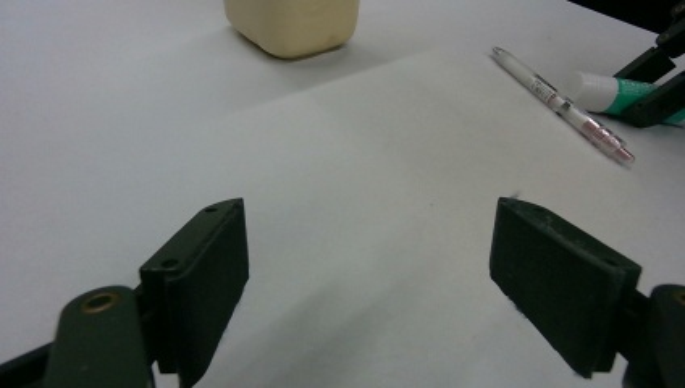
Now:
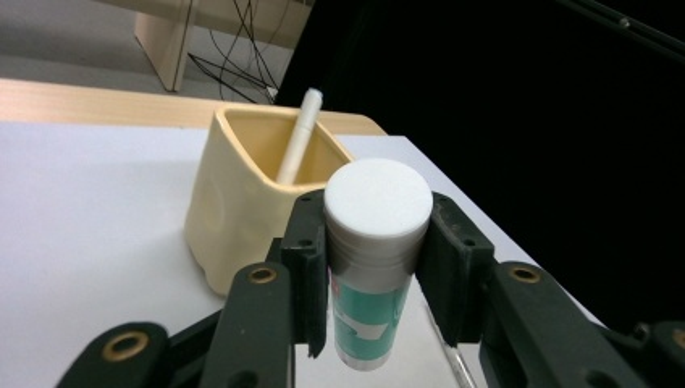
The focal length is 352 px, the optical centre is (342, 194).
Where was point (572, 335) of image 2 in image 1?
on the gripper
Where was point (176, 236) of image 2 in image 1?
[224, 33]
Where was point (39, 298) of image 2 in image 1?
[124, 73]
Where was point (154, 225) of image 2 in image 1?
[201, 29]
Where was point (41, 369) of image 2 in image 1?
[144, 107]
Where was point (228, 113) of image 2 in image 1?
out of view
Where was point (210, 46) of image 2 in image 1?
out of view
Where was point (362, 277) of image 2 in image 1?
moved
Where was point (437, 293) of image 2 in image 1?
on the gripper
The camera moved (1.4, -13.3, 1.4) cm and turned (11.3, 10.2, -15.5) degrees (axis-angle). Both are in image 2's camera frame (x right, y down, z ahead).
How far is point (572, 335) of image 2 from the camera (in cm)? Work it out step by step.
In image 1: it moves with the camera, so can't triangulate
Estimated depth ≈ 5.3 cm
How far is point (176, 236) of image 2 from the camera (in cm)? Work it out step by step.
In image 1: (224, 33)
Lens distortion: small
Without the rotation = (224, 33) rotated by (-11.3, -10.2, 15.5) degrees = (201, 70)
Disparity in y = 70 − 236 = -166 px
Pixels from centre = 70 − 194 = -124 px
Depth = (focal length × move down − pixels from centre × move ahead) / disparity = (352 × (-13.3) − (-124) × 1.4) / (-166) = (-4681.6 − (-173.6)) / (-166) = -4508 / (-166) = 27.2 cm
